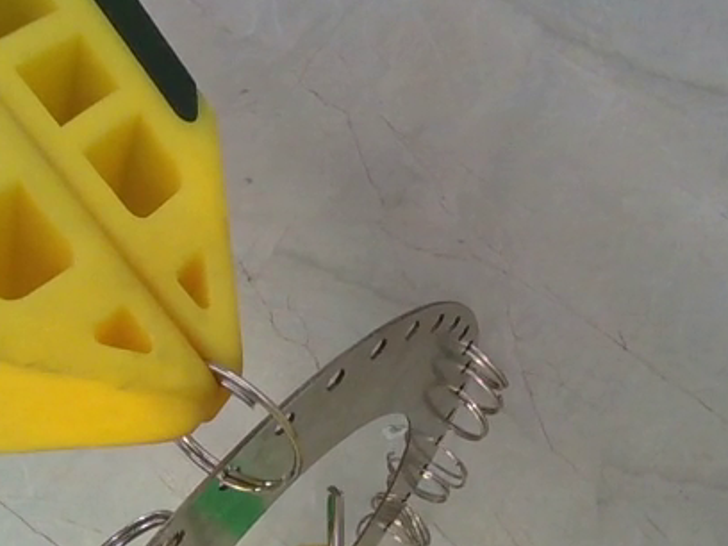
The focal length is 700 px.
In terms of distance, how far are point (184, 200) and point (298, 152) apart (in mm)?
246

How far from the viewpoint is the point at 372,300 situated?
0.28 meters

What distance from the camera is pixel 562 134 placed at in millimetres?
331

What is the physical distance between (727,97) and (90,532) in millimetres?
332

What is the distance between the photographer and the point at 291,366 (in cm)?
26.5

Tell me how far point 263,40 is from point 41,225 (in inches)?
12.88

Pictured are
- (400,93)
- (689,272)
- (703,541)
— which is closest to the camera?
(703,541)

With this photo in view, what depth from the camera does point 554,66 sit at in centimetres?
35.8

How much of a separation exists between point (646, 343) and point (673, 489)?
0.185 feet

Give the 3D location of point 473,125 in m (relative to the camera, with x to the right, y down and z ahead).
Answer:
(0.051, -0.068, 0.336)

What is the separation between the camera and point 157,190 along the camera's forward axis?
9.0cm

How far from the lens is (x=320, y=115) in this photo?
0.34 m

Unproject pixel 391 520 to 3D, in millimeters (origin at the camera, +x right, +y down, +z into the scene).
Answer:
(9, 81, 225)

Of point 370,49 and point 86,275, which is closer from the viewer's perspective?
point 86,275

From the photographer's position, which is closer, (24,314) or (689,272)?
(24,314)

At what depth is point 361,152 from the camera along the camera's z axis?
328mm

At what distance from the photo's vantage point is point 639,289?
28.1 cm

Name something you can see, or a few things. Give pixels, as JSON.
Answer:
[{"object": "flat dark grey perforated keyring", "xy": [357, 384]}]
